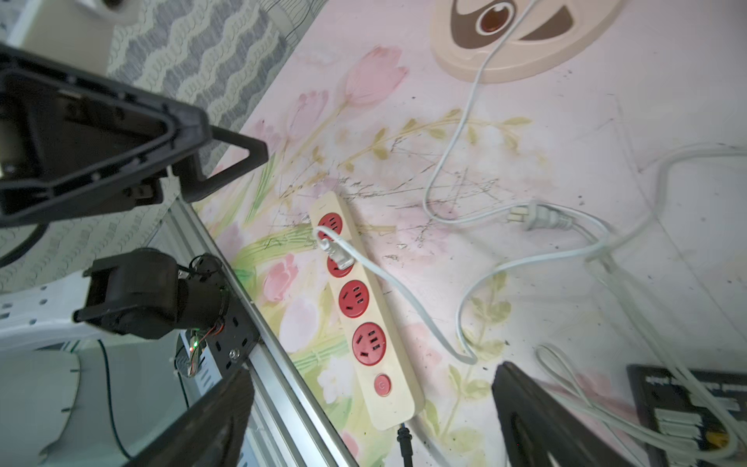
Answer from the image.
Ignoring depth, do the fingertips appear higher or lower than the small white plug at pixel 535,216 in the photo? lower
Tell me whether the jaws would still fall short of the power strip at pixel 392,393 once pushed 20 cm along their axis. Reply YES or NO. NO
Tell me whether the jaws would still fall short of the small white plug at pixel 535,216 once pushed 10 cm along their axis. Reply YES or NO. YES
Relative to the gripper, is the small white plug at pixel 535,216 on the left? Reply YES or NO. NO
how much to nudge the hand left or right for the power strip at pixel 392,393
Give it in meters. right by 0.019 m
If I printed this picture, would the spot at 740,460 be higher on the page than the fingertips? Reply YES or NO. NO
